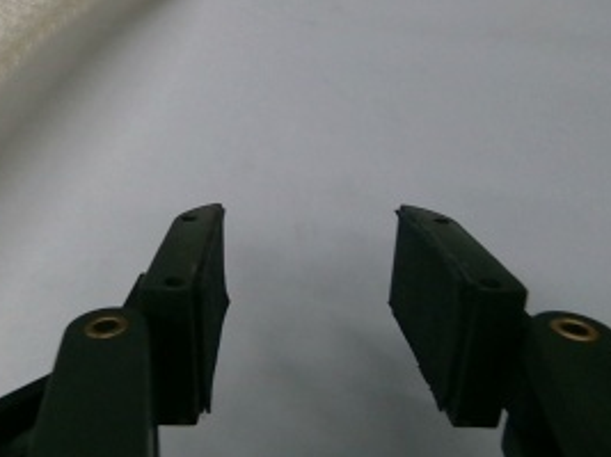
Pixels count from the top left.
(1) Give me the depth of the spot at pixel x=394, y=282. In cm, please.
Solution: 11.4 cm
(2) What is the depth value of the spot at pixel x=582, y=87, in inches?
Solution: 6.6 in
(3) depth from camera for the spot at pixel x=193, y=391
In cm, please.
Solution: 7.6 cm
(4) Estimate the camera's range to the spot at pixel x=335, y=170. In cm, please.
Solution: 15.3 cm
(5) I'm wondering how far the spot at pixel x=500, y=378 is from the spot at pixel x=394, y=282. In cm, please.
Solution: 3.8 cm
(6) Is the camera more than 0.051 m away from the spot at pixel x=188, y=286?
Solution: Yes
